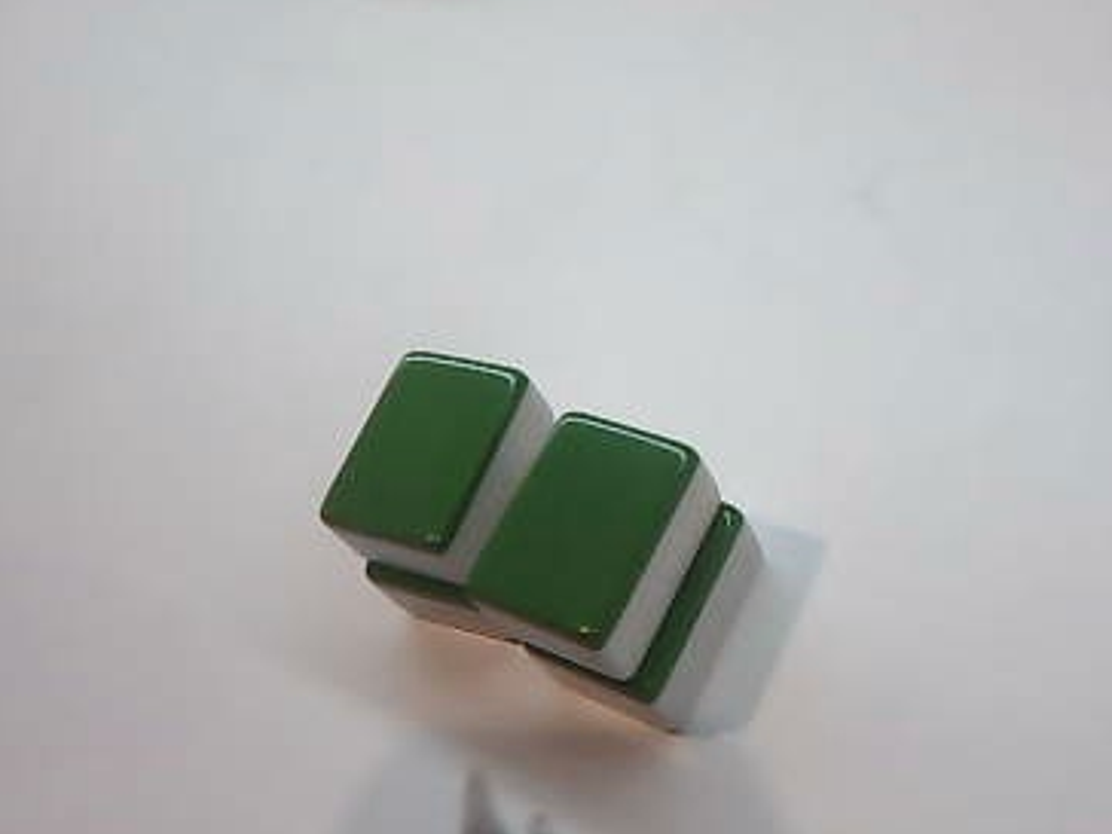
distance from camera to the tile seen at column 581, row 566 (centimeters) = 25.9
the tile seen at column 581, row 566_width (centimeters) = 3.6
